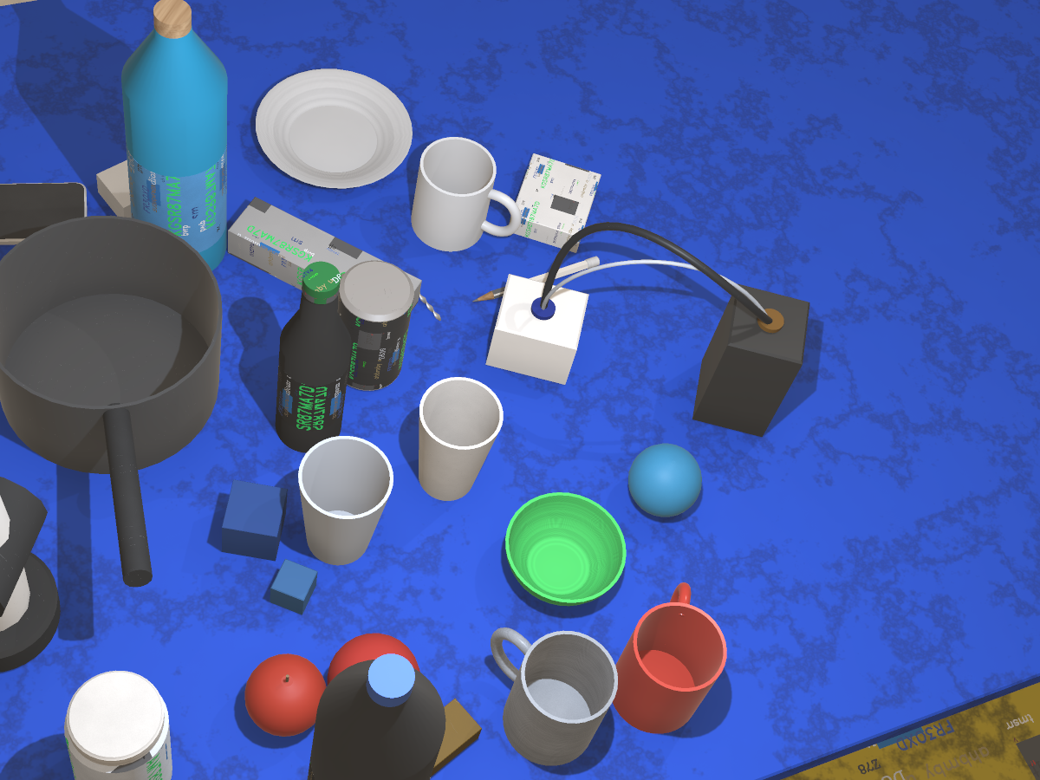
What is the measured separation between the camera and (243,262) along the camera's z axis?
1.56 metres

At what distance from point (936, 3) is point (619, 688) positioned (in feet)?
3.25

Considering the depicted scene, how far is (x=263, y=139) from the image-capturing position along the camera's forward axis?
5.321 feet

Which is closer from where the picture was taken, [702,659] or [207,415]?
[702,659]

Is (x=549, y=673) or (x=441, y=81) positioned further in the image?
(x=441, y=81)

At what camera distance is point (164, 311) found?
151.5 cm

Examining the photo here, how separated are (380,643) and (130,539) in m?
0.22

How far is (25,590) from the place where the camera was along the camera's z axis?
1.29m

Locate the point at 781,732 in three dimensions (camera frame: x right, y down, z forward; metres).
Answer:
(0.225, 0.295, 1.391)

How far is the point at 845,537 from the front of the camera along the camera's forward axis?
1505 mm

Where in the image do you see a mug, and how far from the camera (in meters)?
[559,688], 1.376 meters

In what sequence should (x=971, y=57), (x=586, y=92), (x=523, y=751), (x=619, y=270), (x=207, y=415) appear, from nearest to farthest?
(x=523, y=751)
(x=207, y=415)
(x=619, y=270)
(x=586, y=92)
(x=971, y=57)

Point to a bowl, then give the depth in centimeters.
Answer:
(565, 549), 144.8 centimeters

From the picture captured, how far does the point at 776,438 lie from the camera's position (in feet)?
5.09

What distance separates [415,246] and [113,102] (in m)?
0.35

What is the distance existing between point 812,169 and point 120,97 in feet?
2.40

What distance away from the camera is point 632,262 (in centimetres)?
139.2

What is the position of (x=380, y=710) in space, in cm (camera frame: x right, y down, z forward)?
(-9.0, 20.6, 104.3)

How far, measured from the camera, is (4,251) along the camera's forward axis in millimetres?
1528
